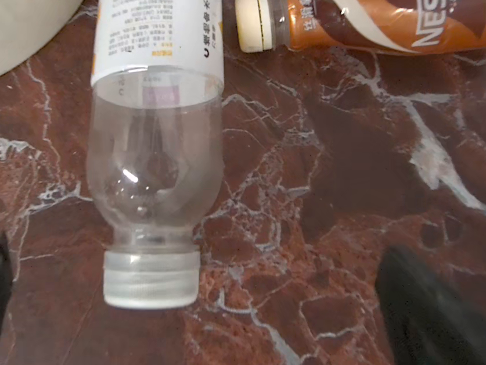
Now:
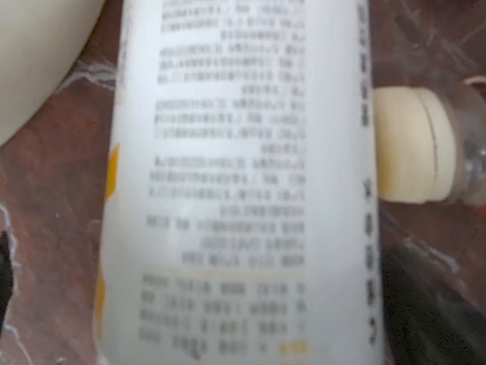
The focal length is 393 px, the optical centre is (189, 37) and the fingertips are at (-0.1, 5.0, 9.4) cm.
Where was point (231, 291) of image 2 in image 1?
[143, 28]
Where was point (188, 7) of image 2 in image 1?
out of view
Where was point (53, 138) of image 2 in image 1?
[68, 44]
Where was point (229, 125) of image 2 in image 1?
out of view
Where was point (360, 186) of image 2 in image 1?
[202, 1]
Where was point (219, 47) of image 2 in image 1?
out of view
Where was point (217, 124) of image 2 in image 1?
out of view
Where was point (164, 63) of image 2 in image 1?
out of view
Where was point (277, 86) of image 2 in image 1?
out of view
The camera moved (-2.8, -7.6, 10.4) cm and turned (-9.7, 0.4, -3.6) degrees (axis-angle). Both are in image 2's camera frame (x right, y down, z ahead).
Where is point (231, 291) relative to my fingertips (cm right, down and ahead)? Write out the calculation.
In image 1: (143, 28)
Lens distortion: small
With the camera's turn undone = (143, 28) rotated by (9.7, -0.4, 3.6) degrees = (142, -43)
Shift in y = -43 - 291 = -334 px
Pixels from centre = -43 - 37 = -80 px
Depth = (focal length * move down - pixels from centre * move ahead) / shift = (393 * (-7.6) - (-80) * 10.4) / (-334) = (-2986.8 - (-832)) / (-334) = -2154.8 / (-334) = 6.5 cm
Right of the camera ≈ 0.7 cm
Down from the camera ≈ 3.9 cm
From the fingertips = (right, down, depth) - fingertips = (0.7, 3.9, 6.5) - (-0.1, 5.0, 9.4) = (0.8, -1.1, -2.9) cm
Is that point where the fingertips would close? no
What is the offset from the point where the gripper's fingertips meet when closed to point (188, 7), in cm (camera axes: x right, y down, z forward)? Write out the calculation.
In image 1: out of view, so can't triangulate
Depth ≈ 8.4 cm
Right of the camera = (x - centre x) * depth / focal length = (188 - 189) * 8.4 / 393 = 0.0 cm
Down from the camera = (y - centre y) * depth / focal length = (7 - 37) * 8.4 / 393 = -0.6 cm
From the fingertips = (right, down, depth) - fingertips = (0.0, -0.6, 8.4) - (-0.1, 5.0, 9.4) = (0.1, -5.6, -1.0) cm
Is that point where the fingertips would close? no
